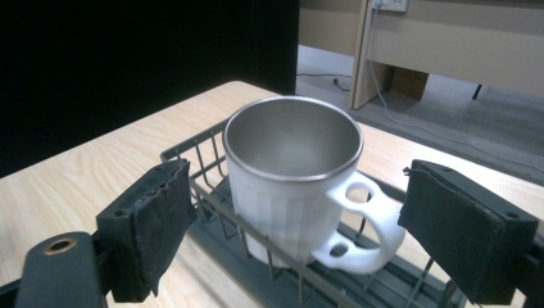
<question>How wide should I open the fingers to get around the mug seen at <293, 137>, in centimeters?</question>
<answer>7.8 centimeters</answer>
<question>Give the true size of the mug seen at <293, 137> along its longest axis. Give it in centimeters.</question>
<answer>12.9 centimeters</answer>
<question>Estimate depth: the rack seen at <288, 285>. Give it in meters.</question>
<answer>0.230 meters</answer>
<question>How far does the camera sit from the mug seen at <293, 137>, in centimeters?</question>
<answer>21.8 centimeters</answer>
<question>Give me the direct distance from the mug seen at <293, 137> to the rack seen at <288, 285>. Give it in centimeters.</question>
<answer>12.2 centimeters</answer>
